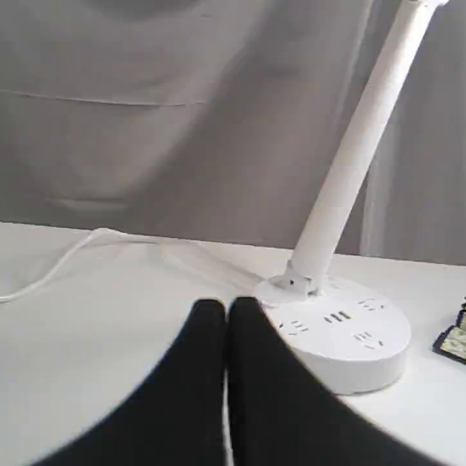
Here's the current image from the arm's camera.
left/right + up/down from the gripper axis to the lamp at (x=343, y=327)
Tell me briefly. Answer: Move 10.6 cm to the right and 20.1 cm down.
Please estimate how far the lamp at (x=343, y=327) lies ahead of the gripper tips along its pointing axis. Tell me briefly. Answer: About 32.1 cm.
